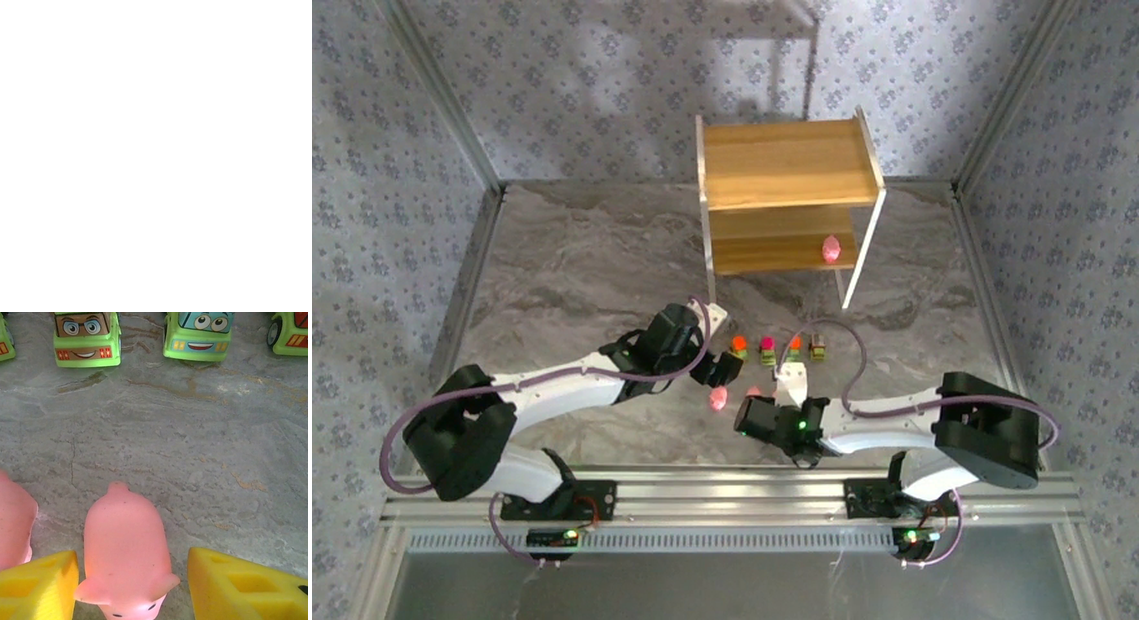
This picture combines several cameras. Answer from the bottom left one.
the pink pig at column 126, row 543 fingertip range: 1.6 centimetres
